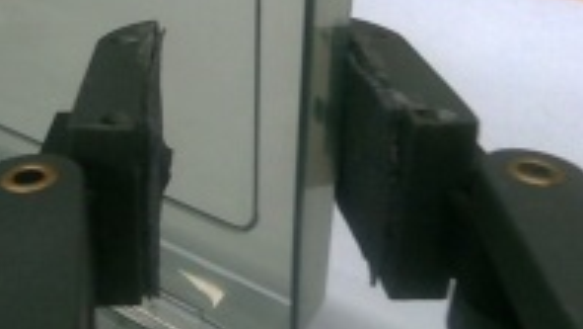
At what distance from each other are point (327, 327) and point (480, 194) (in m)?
0.08

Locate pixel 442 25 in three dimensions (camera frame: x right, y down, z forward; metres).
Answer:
(0.046, -0.043, 0.204)

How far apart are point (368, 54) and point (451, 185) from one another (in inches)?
0.90

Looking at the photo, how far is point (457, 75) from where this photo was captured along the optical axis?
19.1 centimetres

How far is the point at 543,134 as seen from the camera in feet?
0.57

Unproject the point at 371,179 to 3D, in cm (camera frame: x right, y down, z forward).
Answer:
(1.0, 0.2, 8.9)

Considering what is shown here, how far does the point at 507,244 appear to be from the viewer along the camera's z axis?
7.1cm

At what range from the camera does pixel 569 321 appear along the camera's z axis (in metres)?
0.06

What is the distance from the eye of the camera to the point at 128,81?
0.08 meters

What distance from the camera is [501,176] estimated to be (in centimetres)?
7.8

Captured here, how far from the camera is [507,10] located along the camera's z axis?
20.4cm

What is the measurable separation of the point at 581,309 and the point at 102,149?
0.05 metres

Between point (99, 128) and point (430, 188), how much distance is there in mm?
40

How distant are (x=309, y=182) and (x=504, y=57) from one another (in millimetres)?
114

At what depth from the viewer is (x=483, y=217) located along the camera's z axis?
7.7 cm

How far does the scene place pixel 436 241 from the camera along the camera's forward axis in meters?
0.09

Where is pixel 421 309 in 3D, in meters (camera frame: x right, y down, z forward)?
(0.028, 0.032, 0.153)
